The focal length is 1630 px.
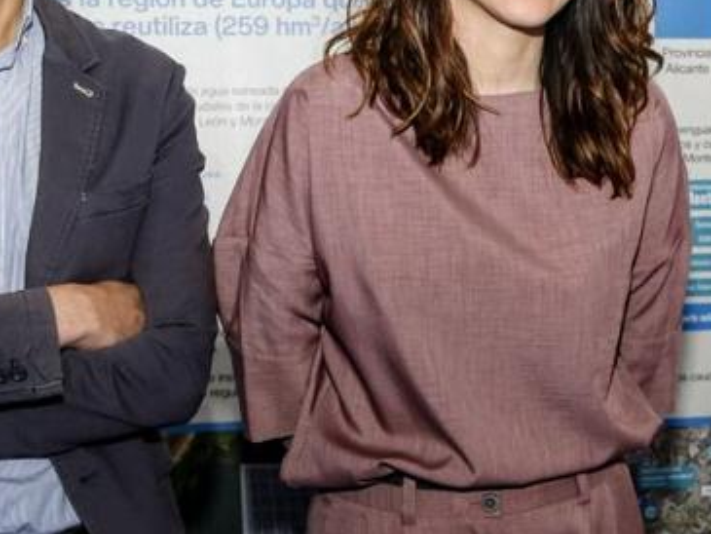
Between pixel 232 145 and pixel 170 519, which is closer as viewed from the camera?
pixel 170 519

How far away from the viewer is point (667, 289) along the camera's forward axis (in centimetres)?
199

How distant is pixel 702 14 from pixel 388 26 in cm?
130

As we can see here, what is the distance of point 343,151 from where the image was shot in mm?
1839

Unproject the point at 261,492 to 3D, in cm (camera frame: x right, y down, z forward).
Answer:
(-17, 42, 306)

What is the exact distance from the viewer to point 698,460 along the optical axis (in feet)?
10.3

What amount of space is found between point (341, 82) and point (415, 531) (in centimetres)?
51

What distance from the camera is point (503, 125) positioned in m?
1.86

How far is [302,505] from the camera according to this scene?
9.97ft

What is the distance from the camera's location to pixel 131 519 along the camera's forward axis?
1832 mm

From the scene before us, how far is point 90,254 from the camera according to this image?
1.84 m

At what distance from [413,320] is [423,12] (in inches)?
14.4

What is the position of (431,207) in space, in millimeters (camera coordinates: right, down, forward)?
(85, -66, 1816)

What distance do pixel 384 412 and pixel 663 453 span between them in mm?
1417

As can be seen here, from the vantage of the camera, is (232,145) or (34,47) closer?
(34,47)

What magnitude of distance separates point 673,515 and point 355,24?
154cm

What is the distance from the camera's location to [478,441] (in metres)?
1.79

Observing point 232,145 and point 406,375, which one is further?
point 232,145

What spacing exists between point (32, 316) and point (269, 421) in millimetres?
327

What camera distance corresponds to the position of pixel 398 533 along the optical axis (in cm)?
183

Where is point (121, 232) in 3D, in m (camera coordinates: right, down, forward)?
(-0.26, -0.04, 1.87)
